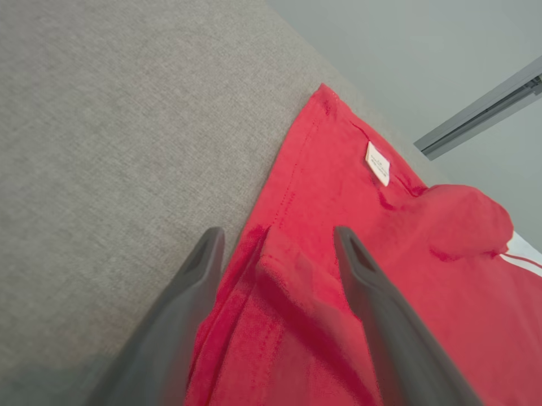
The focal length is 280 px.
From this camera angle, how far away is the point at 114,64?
0.464ft

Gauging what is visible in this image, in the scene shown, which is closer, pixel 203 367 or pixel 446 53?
pixel 203 367

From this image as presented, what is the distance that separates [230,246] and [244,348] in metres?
0.043

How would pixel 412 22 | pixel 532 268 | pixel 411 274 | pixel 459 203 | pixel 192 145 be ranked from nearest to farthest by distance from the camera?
pixel 192 145, pixel 411 274, pixel 459 203, pixel 532 268, pixel 412 22

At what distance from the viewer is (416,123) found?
61.3cm

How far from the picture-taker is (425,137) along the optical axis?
2.060 feet

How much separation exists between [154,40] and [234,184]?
0.099m

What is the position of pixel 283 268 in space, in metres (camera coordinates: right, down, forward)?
(0.006, 0.029, 0.122)

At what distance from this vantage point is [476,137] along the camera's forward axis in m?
0.590

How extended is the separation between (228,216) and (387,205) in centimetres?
12.0

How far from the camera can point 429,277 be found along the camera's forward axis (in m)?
0.188

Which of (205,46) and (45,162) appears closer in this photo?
(45,162)

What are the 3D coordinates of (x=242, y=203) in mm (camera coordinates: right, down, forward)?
(-14, 1, 141)

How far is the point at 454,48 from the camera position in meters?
0.496

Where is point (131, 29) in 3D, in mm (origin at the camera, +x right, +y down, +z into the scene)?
(-78, -97, 159)

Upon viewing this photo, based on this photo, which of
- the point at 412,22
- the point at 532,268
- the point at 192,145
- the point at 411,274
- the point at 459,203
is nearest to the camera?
the point at 192,145

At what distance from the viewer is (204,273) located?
0.083 metres

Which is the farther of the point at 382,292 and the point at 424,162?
the point at 424,162

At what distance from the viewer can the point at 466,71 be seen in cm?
51.3

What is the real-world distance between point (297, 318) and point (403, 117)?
621 millimetres

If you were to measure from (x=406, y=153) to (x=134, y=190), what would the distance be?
268mm

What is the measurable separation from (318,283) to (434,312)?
0.103 metres

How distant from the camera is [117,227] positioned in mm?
108
